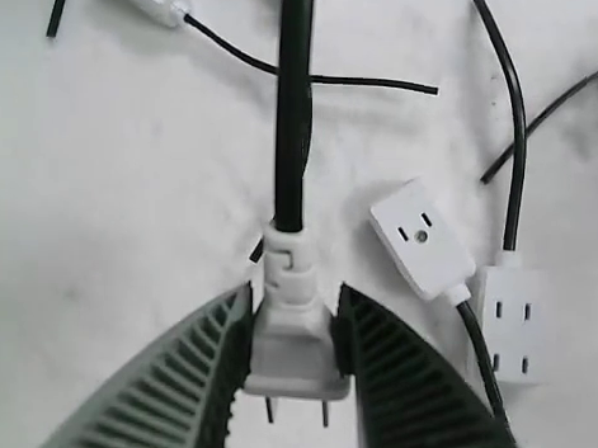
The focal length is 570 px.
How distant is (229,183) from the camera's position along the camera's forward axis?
288mm

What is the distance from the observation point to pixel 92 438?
87mm

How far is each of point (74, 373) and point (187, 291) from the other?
70 mm

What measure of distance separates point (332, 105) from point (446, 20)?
0.07m

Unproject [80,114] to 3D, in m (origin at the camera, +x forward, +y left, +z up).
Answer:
(0.306, 0.117, 0.058)

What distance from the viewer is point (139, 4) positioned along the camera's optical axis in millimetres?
294

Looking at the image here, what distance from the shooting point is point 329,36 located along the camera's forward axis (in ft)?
0.94

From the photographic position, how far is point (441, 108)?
275mm

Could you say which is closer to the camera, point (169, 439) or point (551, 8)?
point (169, 439)

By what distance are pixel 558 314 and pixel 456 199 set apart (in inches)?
2.64

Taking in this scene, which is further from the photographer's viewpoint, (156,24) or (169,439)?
(156,24)

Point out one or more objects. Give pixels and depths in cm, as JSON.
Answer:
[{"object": "socket", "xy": [417, 235], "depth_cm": 26.4}, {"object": "white plug", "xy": [296, 355], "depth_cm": 11.8}, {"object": "table", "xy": [50, 175], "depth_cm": 30.5}]

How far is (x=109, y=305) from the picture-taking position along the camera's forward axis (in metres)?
0.29

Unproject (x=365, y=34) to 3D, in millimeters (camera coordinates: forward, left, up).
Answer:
(284, -33, 95)

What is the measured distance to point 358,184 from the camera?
0.910 ft

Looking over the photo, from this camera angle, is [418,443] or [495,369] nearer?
[418,443]

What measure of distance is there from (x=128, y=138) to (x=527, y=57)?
0.665ft

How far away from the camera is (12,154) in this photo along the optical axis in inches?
12.24
